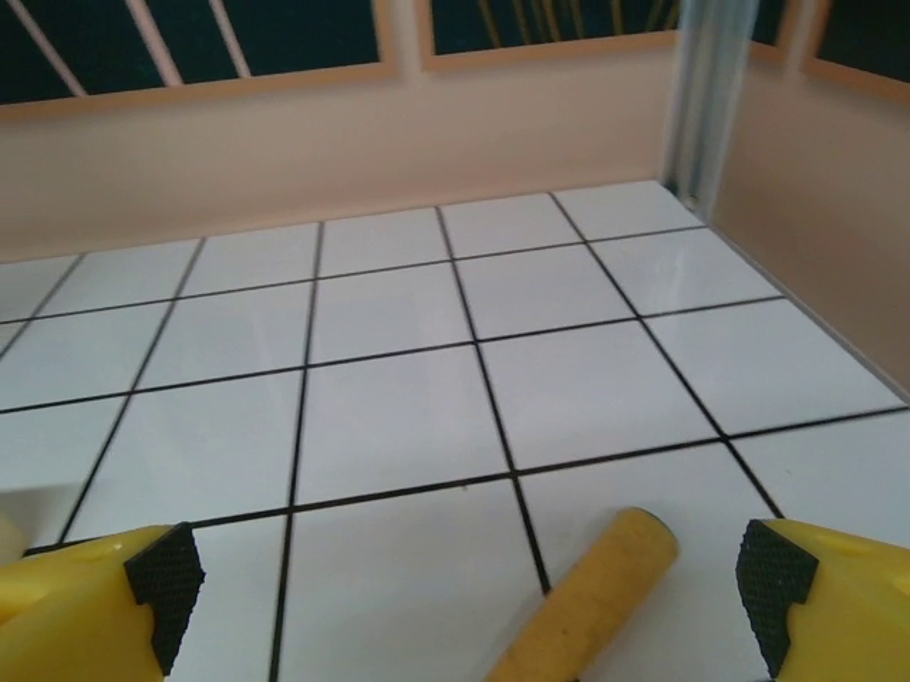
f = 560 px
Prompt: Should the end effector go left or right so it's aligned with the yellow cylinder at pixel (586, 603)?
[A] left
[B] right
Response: [B] right

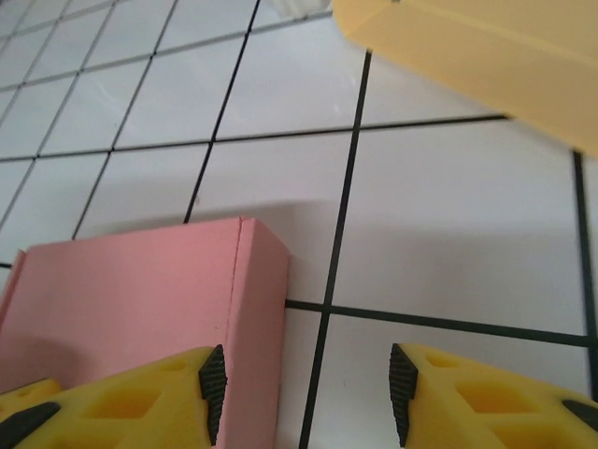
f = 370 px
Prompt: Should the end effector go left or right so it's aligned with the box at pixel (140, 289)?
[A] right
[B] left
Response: [B] left

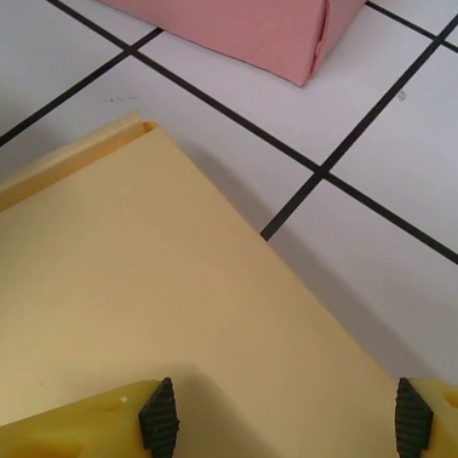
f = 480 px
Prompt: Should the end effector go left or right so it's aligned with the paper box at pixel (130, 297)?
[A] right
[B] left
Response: [B] left

